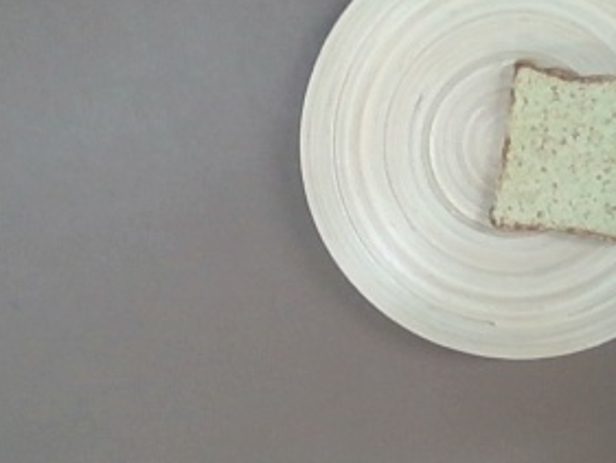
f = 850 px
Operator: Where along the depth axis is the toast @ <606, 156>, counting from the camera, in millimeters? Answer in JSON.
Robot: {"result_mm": 568}
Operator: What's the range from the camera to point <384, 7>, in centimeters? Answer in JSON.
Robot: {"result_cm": 58.2}
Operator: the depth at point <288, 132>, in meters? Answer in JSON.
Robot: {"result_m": 0.648}
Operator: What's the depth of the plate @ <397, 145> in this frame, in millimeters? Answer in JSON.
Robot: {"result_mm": 615}
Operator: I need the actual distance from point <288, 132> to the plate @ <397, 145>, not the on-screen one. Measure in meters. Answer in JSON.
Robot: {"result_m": 0.087}
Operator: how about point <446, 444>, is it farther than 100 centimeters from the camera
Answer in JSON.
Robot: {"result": false}
